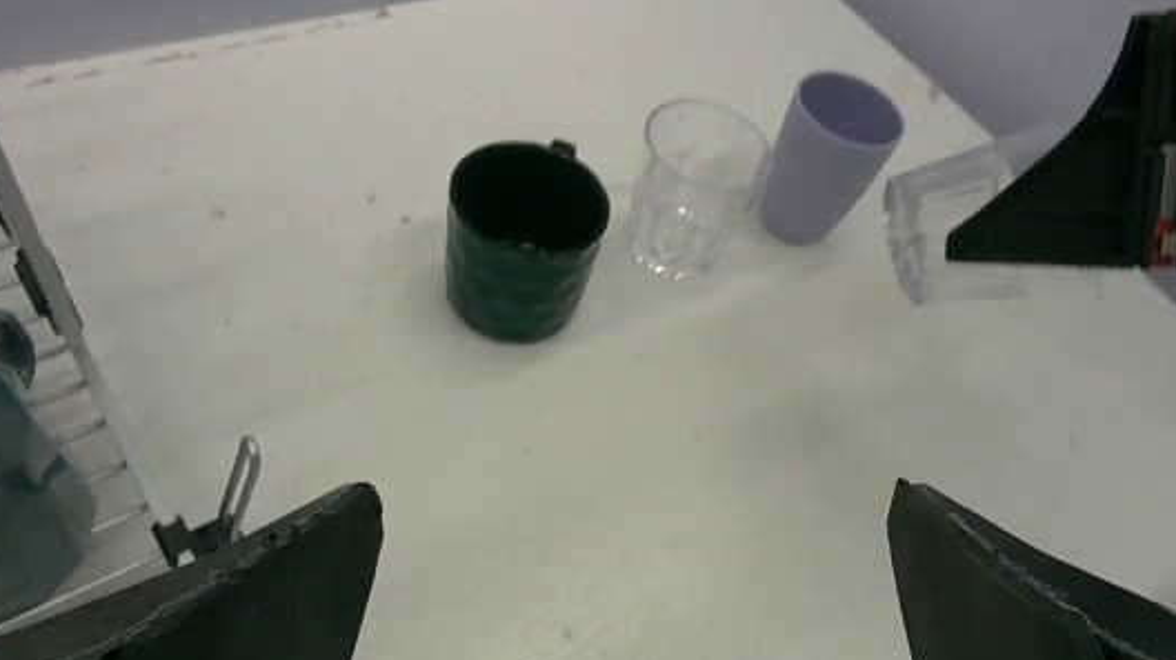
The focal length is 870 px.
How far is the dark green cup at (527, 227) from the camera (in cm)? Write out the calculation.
Physical size ≈ 11.3 cm
Edges: (527, 143), (527, 341)
Size in the image = 341 − 143 = 198 px
Distance = focal length × physical size / size in the image = 870 × 11.3 / 198 = 49.7 cm
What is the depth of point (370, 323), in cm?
50.1
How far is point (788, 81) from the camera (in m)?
0.754
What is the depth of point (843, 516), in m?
0.514
